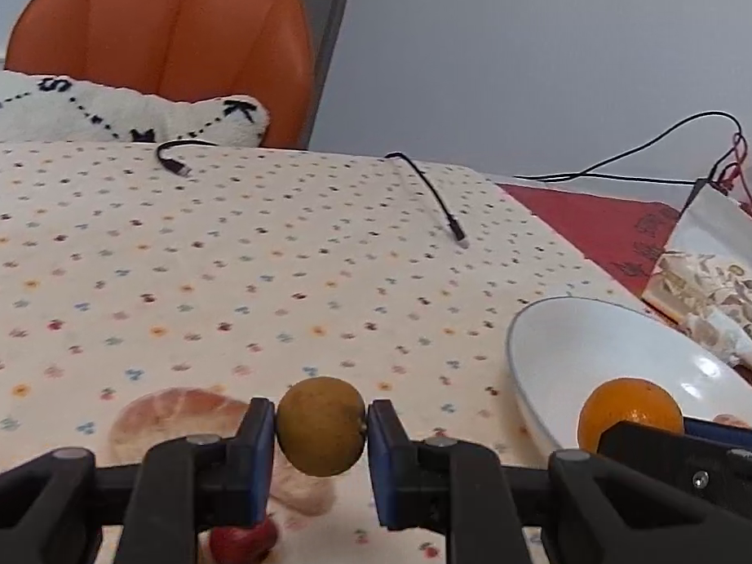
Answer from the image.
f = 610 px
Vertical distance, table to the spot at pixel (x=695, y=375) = 25 millimeters
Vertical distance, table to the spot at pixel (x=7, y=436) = 0 millimeters
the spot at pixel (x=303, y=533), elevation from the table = 0 millimeters
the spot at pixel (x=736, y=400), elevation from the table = 29 millimeters
